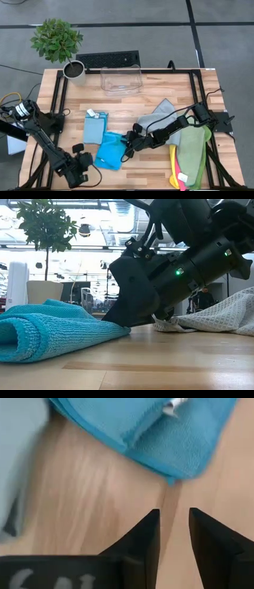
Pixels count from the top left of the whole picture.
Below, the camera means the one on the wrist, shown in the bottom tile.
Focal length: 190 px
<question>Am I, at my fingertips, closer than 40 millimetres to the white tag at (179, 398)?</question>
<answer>no</answer>
